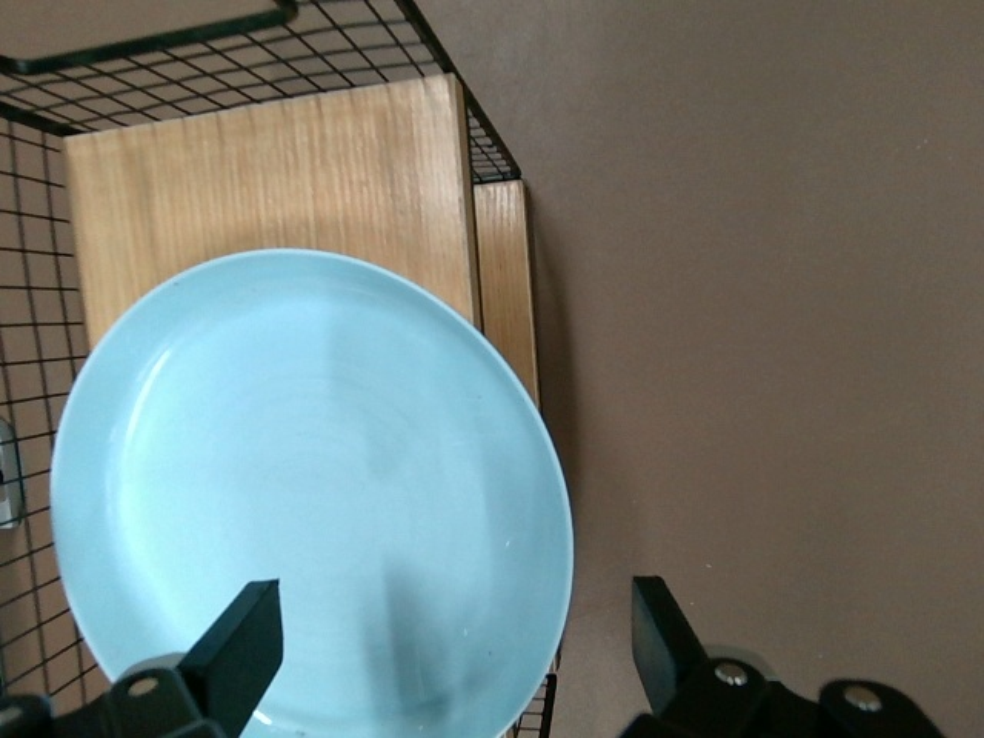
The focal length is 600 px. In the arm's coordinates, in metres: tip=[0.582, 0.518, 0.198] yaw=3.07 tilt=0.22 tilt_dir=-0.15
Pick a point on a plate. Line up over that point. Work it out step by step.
Plate: at (292, 418)
Spot straight below the gripper: (482, 544)
Offset right in the image ≈ -0.067 m
Offset up in the image ≈ 0.040 m
Image right, in the arm's axes = (cos(yaw), sin(yaw)) = (cos(3.07), sin(3.07)) = (-0.997, 0.072)
Image up, in the arm's axes = (-sin(yaw), cos(yaw)) = (-0.072, -0.997)
Move = offset right × image right + offset up × image up = -0.067 × (-0.997, 0.072) + 0.040 × (-0.072, -0.997) = (0.064, -0.045) m
Goal = tip + move = (0.582, 0.518) + (0.064, -0.045) = (0.646, 0.473) m
Length of the move = √(0.064² + (-0.045)²) = 0.078 m
Lined up to begin with (within 0.02 m)? 0.078 ≥ 0.02, so no
